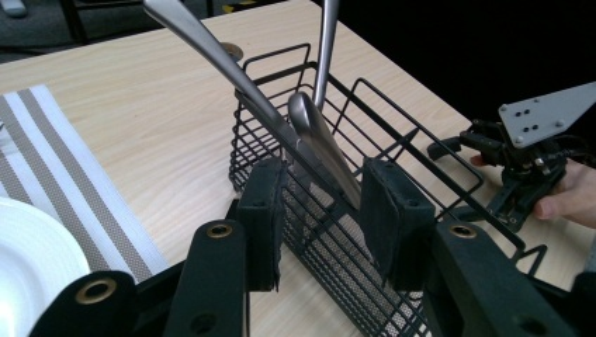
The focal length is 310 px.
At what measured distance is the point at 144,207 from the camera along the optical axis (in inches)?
11.07

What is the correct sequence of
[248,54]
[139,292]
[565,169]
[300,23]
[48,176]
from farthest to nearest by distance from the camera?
[300,23] → [248,54] → [565,169] → [48,176] → [139,292]

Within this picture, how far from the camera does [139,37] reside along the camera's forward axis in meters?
0.42

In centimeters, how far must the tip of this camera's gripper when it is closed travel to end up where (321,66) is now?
15.0

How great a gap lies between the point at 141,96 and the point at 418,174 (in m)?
0.35

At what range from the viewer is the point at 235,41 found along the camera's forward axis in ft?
1.51

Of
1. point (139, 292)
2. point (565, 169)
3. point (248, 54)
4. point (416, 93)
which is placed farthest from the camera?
point (416, 93)

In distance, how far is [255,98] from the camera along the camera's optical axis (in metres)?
0.21

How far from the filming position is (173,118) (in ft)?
1.15

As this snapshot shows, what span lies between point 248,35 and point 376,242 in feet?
1.51

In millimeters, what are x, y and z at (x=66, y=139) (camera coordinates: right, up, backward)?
(-230, 28, -302)

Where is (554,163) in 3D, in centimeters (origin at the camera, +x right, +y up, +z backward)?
(24.1, 0.4, -28.2)

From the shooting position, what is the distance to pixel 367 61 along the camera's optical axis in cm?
50.9

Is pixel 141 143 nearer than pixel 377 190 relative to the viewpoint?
No

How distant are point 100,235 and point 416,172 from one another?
0.35 meters

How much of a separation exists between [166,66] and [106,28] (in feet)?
4.12

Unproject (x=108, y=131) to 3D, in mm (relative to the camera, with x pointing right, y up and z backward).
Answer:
(-198, 39, -320)

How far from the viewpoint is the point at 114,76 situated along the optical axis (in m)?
0.36

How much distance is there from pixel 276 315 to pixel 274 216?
0.686 ft

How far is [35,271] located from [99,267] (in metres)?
0.04

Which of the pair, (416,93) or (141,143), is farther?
(416,93)

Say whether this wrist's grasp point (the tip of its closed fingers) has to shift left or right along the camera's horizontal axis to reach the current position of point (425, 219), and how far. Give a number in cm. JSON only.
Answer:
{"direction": "right", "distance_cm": 2.1}

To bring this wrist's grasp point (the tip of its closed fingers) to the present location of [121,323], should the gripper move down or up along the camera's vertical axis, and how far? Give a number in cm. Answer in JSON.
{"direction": "down", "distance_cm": 2.1}

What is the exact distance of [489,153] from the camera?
353 millimetres

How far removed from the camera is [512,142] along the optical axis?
288 mm

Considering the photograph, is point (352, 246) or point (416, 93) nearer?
point (352, 246)

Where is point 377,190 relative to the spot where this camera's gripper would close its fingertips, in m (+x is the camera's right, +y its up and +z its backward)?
(0.013, 0.000, 0.023)
